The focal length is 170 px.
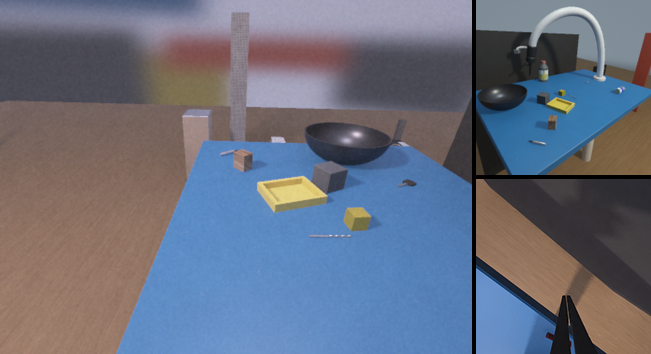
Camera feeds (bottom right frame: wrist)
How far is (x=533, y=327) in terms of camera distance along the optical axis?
0.183 m

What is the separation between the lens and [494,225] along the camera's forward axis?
2.999 ft

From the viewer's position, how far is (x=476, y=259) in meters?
0.175

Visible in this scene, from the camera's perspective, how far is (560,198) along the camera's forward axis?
8.79 inches

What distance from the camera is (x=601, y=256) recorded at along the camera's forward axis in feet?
1.235

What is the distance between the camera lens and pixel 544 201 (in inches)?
11.95

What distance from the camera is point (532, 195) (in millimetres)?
323

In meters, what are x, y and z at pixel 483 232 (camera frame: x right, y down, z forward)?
(-0.444, -0.185, 0.909)

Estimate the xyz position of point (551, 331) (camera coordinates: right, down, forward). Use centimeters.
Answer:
(-1.3, 6.9, 18.8)

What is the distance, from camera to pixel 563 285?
105.7cm

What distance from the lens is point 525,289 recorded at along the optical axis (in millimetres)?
1016
